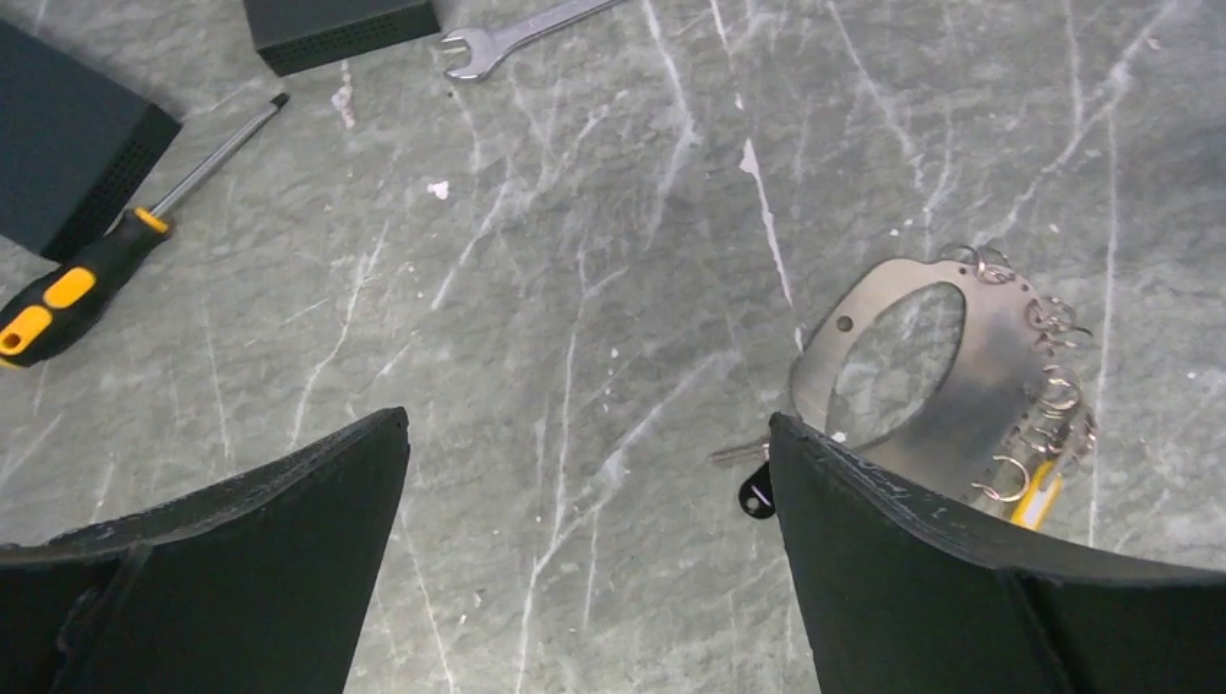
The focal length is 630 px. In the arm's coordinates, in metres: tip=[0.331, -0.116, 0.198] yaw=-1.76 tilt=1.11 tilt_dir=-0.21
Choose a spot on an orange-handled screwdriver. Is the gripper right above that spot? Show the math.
Orange-handled screwdriver: pixel (52, 311)
Going straight down, the gripper lands at: (587, 459)
Offset right in the image ≈ -0.272 m
Offset up in the image ≈ 0.069 m
Image right, in the arm's axes = (cos(yaw), sin(yaw)) = (cos(-1.76), sin(-1.76)) = (-0.188, -0.982)
Image up, in the arm's axes = (-sin(yaw), cos(yaw)) = (0.982, -0.188)
Move = offset right × image right + offset up × image up = -0.272 × (-0.188, -0.982) + 0.069 × (0.982, -0.188) = (0.119, 0.254) m
New position = tip + move = (0.331, -0.116) + (0.119, 0.254) = (0.450, 0.138) m
Length of the move = √(0.119² + 0.254²) = 0.280 m
Lined up (within 0.02 m)? 0.280 ≥ 0.02, so no
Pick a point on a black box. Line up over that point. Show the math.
Black box: pixel (308, 32)
Going straight down, the gripper lands at: (587, 459)
Offset right in the image ≈ -0.159 m
Offset up in the image ≈ 0.229 m
Image right, in the arm's axes = (cos(yaw), sin(yaw)) = (cos(-1.76), sin(-1.76)) = (-0.188, -0.982)
Image up, in the arm's axes = (-sin(yaw), cos(yaw)) = (0.982, -0.188)
Move = offset right × image right + offset up × image up = -0.159 × (-0.188, -0.982) + 0.229 × (0.982, -0.188) = (0.255, 0.113) m
New position = tip + move = (0.331, -0.116) + (0.255, 0.113) = (0.586, -0.003) m
Length of the move = √(0.255² + 0.113²) = 0.279 m
Lined up before moving (within 0.02 m)? 0.279 ≥ 0.02, so no
